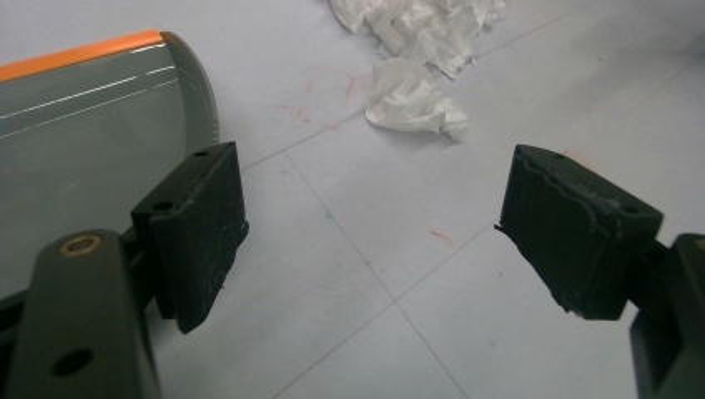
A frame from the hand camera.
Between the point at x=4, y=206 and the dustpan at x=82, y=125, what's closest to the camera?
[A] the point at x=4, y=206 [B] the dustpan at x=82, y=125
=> [A]
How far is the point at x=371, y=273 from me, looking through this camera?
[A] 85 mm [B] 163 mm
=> [B]
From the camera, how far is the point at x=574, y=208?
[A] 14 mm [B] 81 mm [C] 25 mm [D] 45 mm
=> [B]
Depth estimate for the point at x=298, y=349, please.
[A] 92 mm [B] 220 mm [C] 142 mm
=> [C]
